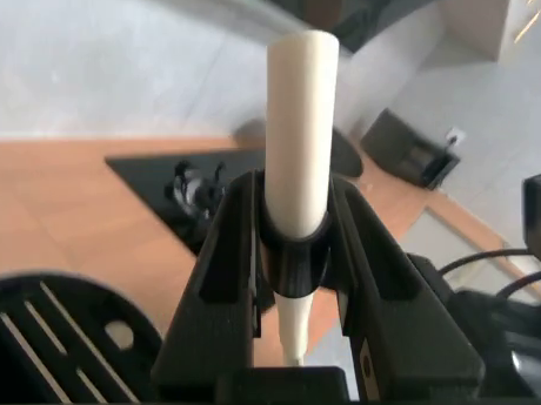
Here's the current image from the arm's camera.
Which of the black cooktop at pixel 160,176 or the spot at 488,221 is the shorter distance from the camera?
the black cooktop at pixel 160,176
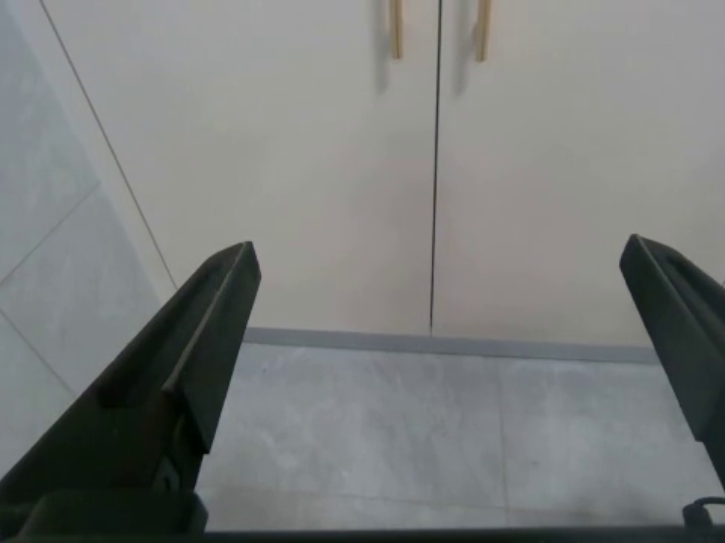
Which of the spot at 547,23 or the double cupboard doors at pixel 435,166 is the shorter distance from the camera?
the spot at 547,23
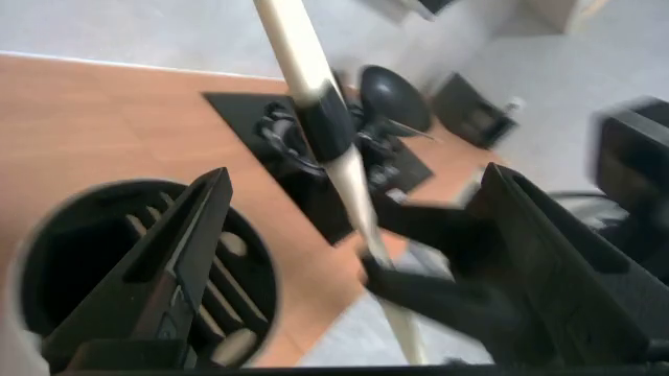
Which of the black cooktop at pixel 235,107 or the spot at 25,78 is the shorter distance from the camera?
the spot at 25,78
